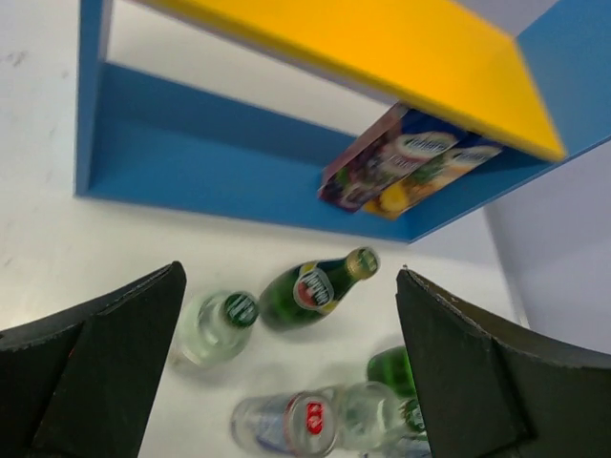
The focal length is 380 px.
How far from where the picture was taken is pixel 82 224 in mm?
402

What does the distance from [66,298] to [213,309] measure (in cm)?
18.6

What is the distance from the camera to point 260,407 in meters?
0.355

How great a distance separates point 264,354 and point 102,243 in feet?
0.731

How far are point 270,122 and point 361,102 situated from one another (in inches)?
9.53

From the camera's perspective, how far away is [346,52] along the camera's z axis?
11.40 inches

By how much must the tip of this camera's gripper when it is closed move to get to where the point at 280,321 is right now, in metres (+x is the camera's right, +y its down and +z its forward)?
(-0.021, 0.084, 0.273)

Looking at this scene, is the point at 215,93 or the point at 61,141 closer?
the point at 61,141

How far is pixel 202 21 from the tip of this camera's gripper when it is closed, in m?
0.186

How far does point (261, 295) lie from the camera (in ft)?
1.518

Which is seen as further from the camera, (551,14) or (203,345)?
(551,14)

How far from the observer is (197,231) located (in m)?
0.466

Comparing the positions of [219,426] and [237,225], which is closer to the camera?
[219,426]

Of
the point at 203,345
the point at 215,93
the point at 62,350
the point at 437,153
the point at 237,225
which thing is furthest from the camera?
the point at 215,93

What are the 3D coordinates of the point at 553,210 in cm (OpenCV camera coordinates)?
(51.9, -4.4, 77.0)

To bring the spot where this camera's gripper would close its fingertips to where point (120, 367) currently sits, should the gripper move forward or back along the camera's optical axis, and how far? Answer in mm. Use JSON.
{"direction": "back", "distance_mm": 49}

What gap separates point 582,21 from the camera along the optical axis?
1.452 feet

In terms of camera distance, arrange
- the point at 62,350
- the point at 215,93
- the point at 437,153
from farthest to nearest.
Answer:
the point at 215,93 → the point at 437,153 → the point at 62,350

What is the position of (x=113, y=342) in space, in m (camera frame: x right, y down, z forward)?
(-0.050, 0.029, 0.096)

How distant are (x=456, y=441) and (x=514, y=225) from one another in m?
0.870

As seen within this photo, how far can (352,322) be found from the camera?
530 millimetres

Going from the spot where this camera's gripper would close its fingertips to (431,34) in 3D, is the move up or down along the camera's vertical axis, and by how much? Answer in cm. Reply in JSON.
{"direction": "up", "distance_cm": 22.1}

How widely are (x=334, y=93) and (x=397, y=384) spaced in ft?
1.711

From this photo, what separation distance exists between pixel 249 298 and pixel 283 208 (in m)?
0.265

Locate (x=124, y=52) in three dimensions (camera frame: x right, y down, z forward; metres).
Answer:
(-0.248, -0.248, 0.510)

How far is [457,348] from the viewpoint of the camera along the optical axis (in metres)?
0.090

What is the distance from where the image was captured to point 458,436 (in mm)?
89
